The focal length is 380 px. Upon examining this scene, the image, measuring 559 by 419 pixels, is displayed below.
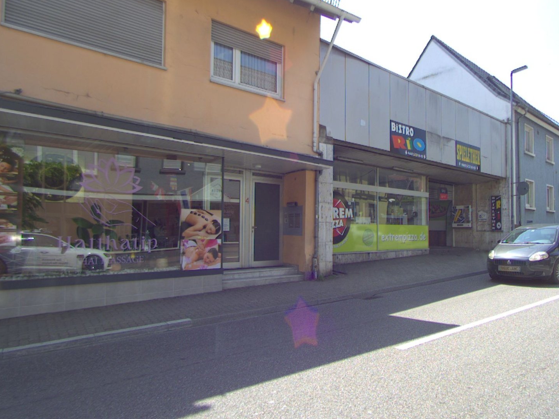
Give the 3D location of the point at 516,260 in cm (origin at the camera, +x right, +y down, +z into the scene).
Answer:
(624, 130, 966)

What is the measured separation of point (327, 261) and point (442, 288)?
2934 millimetres

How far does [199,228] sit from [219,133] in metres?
2.01

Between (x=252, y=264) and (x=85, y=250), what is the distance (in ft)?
12.4

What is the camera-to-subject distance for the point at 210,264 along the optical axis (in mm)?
8158

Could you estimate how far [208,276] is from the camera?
8036mm

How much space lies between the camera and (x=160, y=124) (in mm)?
7570

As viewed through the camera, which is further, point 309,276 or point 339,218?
point 339,218

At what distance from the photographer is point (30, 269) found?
6681mm

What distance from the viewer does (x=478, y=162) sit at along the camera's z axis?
51.5ft

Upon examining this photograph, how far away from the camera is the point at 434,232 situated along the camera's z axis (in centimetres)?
2011

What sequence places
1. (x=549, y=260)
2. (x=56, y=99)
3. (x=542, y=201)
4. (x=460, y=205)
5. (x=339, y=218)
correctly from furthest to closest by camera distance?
(x=542, y=201), (x=460, y=205), (x=339, y=218), (x=549, y=260), (x=56, y=99)

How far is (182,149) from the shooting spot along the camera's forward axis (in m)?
8.07

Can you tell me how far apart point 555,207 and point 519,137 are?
22.0 ft

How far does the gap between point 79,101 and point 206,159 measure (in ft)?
9.56

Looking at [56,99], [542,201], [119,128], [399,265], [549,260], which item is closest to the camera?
[119,128]

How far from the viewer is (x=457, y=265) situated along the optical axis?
1177 cm

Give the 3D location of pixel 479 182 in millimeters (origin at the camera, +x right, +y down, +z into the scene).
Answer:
(9770, -1287, 18036)

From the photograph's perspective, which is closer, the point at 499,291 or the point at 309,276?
the point at 499,291

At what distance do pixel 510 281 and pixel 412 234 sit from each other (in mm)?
5701

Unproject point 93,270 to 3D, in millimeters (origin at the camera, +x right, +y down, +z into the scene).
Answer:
(-3228, 1027, 6840)

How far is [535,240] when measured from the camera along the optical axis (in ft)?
32.2
